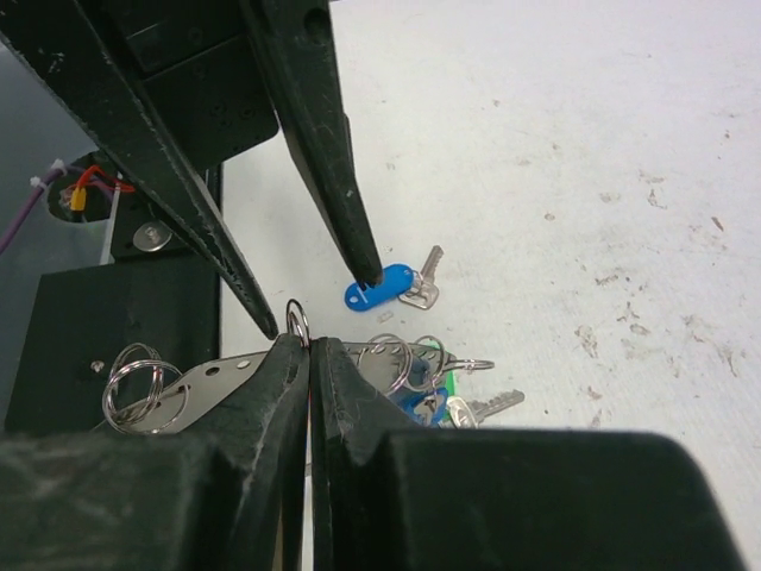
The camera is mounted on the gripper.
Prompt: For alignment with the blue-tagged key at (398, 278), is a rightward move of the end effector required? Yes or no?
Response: Yes.

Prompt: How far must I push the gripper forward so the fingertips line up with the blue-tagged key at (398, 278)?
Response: About 14.5 cm, forward only.

